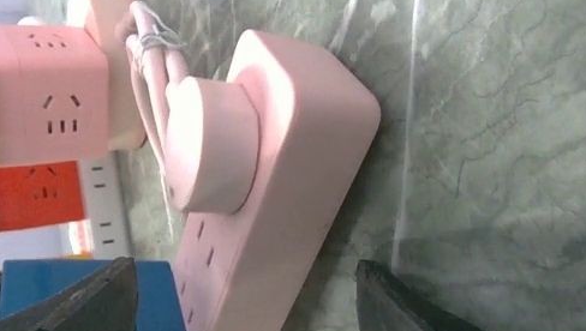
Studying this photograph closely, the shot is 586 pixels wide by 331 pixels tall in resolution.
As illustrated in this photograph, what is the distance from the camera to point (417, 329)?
0.298 ft

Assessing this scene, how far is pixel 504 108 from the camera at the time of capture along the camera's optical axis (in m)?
0.111

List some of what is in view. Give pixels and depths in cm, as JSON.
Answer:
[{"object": "round pink plug", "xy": [211, 146], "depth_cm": 12.8}, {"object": "pink power strip", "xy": [276, 192], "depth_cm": 13.2}]

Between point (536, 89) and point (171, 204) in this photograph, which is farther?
point (171, 204)

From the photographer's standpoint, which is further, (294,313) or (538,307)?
(294,313)

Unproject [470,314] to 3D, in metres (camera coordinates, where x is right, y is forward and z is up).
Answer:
(0.041, 0.122, -0.035)

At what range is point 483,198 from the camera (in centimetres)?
11.7

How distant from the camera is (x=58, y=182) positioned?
36.3 cm

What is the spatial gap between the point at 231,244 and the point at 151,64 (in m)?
0.077

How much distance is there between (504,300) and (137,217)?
0.967 ft

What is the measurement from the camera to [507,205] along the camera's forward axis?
0.112m

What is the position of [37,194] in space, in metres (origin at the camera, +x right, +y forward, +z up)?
(-0.179, 0.354, -0.021)

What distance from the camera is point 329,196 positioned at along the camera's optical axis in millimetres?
140

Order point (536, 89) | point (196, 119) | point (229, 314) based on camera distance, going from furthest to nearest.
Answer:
point (229, 314) > point (196, 119) > point (536, 89)

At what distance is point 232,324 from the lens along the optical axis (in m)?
0.157

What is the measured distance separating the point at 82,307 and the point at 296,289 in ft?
0.241

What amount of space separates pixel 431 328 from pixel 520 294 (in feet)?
0.101

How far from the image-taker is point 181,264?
179mm
